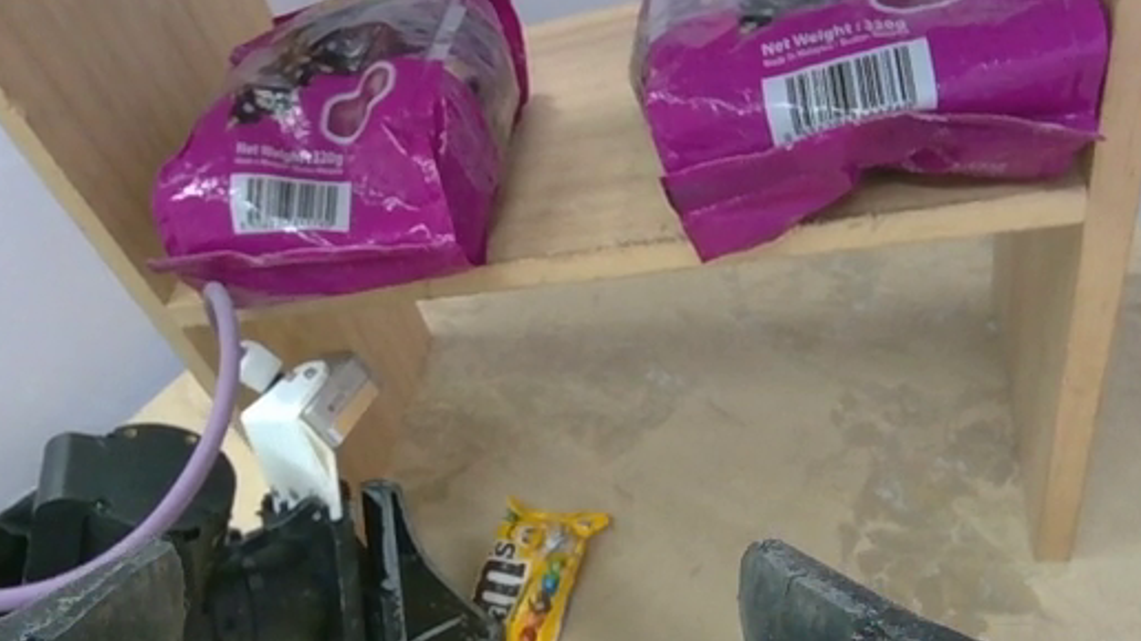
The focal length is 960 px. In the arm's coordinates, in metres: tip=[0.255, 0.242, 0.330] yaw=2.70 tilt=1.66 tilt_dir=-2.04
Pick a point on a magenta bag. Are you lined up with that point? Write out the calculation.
Magenta bag: at (865, 43)
Going straight down, the gripper lands: below the image
Offset right in the image ≈ 0.110 m
Offset up in the image ≈ 0.193 m
Image right, in the arm's axes = (cos(yaw), sin(yaw)) = (cos(2.70), sin(2.70)) = (-0.904, 0.427)
Image up, in the arm's axes = (-sin(yaw), cos(yaw)) = (-0.427, -0.904)
Move = offset right × image right + offset up × image up = 0.110 × (-0.904, 0.427) + 0.193 × (-0.427, -0.904) = (-0.182, -0.128) m
New position = tip + move = (0.255, 0.242) + (-0.182, -0.128) = (0.073, 0.114) m
Distance to move = √((-0.182)² + (-0.128)²) = 0.223 m
Lined up (within 0.02 m)? 0.223 ≥ 0.02, so no
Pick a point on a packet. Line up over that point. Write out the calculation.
Packet: at (534, 562)
Going straight down, the gripper lands: below the image
Offset right in the image ≈ -0.068 m
Offset up in the image ≈ 0.223 m
Image right, in the arm's axes = (cos(yaw), sin(yaw)) = (cos(2.70), sin(2.70)) = (-0.904, 0.427)
Image up, in the arm's axes = (-sin(yaw), cos(yaw)) = (-0.427, -0.904)
Move = offset right × image right + offset up × image up = -0.068 × (-0.904, 0.427) + 0.223 × (-0.427, -0.904) = (-0.034, -0.231) m
New position = tip + move = (0.255, 0.242) + (-0.034, -0.231) = (0.221, 0.011) m
Distance to move = √((-0.034)² + (-0.231)²) = 0.233 m
Already lined up (within 0.02 m)? 0.233 ≥ 0.02, so no
